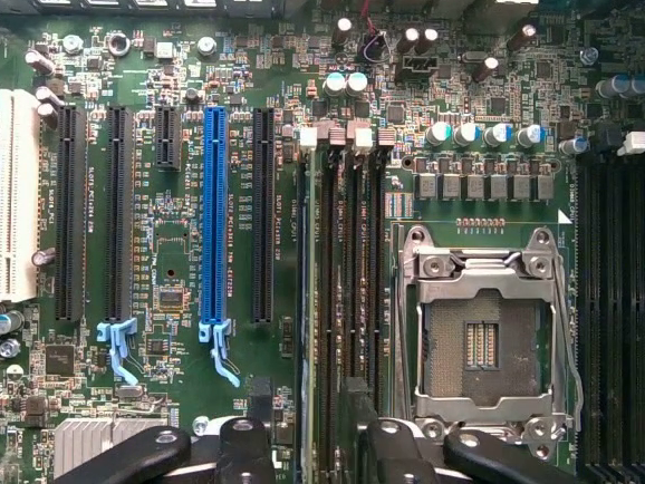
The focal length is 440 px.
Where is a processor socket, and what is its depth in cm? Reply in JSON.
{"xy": [483, 338], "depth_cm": 19.2}
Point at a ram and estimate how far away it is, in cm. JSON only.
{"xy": [310, 286], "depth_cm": 17.2}
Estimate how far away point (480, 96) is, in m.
0.197
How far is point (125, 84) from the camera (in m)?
0.193
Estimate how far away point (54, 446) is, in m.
0.188
